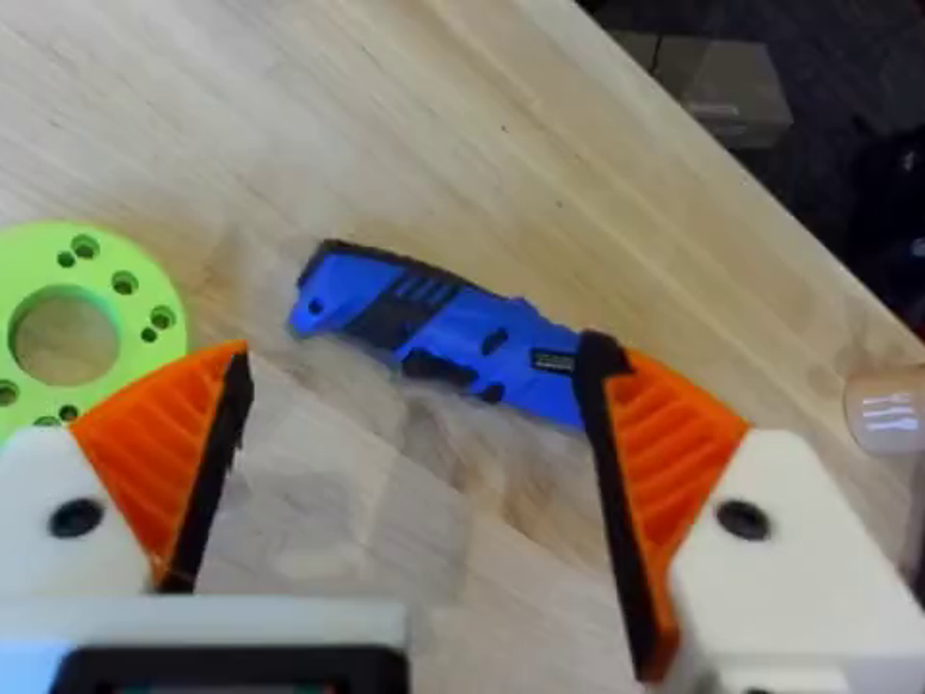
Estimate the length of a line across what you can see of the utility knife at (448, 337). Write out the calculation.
True size ≈ 4.6 cm
Edges: (434, 380), (468, 281)
Size in pixels = √((468 − 434)² + (380 − 281)²) = 105 px
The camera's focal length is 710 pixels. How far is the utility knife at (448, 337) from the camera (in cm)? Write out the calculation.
Distance from the camera = focal length × true size ÷ size in pixels = 710 × 4.6 ÷ 105 = 31.1 cm
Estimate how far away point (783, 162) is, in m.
1.817
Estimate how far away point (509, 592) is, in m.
0.337
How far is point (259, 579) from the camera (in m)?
0.286
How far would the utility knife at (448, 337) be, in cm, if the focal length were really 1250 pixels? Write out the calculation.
Distance from the camera = focal length × true size ÷ size in pixels = 1250 × 4.6 ÷ 105 = 54.8 cm
